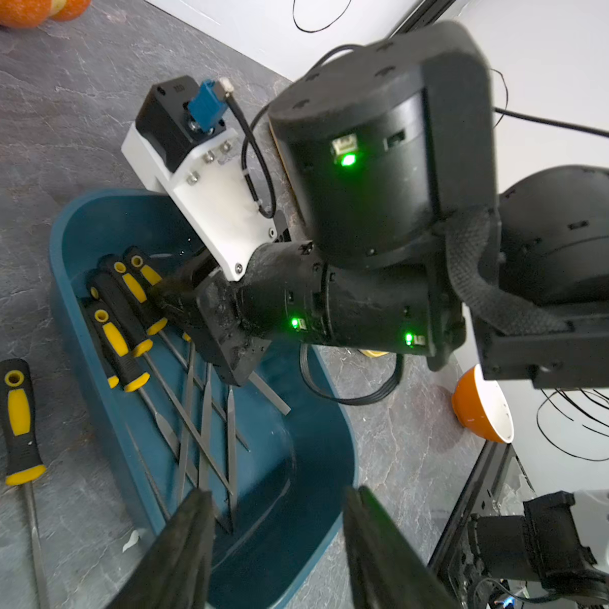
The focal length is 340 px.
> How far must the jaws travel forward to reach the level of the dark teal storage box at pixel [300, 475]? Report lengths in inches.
That'd be 5.4 in.
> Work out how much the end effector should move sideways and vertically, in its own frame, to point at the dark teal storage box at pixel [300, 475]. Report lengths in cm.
It's 2.0 cm right and 16.2 cm down.
